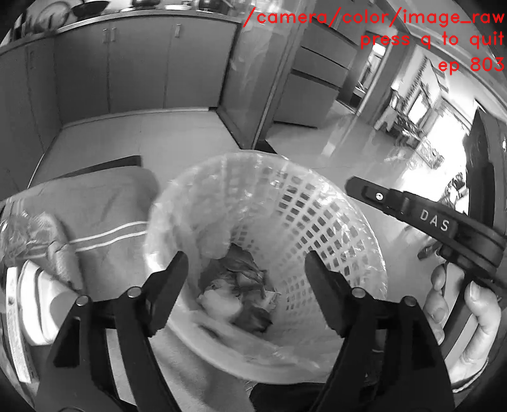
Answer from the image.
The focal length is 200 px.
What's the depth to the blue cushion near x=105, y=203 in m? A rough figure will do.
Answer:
That's 0.20 m.
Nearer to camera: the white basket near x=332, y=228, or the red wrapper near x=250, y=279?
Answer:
The nearer one is the white basket.
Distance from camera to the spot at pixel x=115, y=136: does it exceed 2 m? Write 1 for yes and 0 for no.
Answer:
0
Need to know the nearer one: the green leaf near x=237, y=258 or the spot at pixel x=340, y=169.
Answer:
The green leaf near x=237, y=258, I think.
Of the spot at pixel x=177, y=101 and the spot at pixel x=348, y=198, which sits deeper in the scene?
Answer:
That would be the spot at pixel x=177, y=101.
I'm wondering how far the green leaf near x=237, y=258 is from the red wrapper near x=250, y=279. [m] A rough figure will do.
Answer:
Roughly 0.05 m.
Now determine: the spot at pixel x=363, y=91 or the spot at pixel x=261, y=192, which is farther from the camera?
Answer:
I'd go with the spot at pixel x=363, y=91.
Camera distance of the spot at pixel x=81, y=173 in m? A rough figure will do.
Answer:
Its depth is about 0.22 m.
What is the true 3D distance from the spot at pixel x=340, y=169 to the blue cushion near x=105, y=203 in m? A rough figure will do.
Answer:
Roughly 1.55 m.
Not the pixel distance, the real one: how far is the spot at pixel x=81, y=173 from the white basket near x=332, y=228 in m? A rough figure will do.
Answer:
~0.42 m
